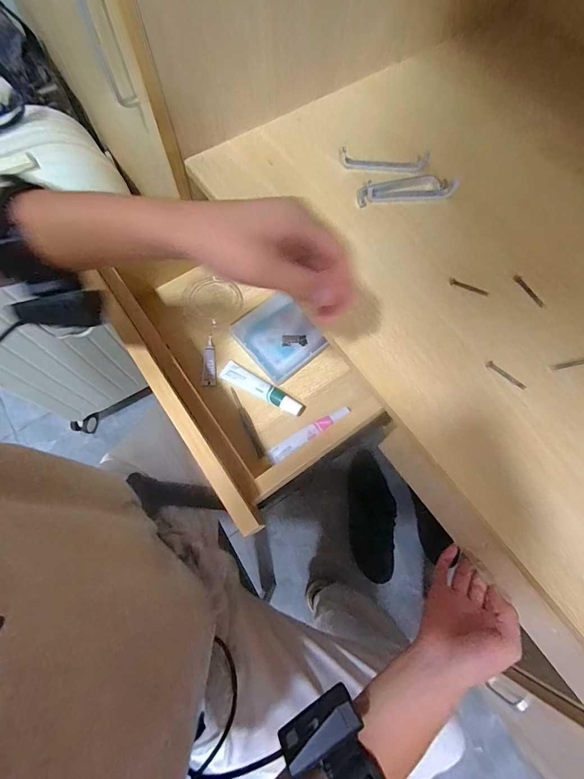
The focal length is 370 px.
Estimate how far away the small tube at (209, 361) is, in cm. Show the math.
Edge pixels: (209, 336), (209, 386)
Actual size ≈ 6.8 cm
Size in the image = 386 - 336 = 50 px
Depth = focal length × actual size / size in the image = 370 × 6.8 / 50 = 50.3 cm
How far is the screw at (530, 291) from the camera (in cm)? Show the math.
Edge pixels: (514, 275), (544, 306)
Actual size ≈ 4.5 cm
Size in the image = √((544 - 514)² + (306 - 275)²) = 43 px
Depth = focal length × actual size / size in the image = 370 × 4.5 / 43 = 38.7 cm
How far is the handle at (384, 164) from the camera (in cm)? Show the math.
Edge pixels: (339, 157), (427, 164)
Actual size ≈ 10.4 cm
Size in the image = √((427 - 339)² + (164 - 157)²) = 88 px
Depth = focal length × actual size / size in the image = 370 × 10.4 / 88 = 43.7 cm
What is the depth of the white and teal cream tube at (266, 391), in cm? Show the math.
Edge pixels: (222, 368), (300, 414)
Actual size ≈ 11.9 cm
Size in the image = √((300 - 222)² + (414 - 368)²) = 91 px
Depth = focal length × actual size / size in the image = 370 × 11.9 / 91 = 48.4 cm
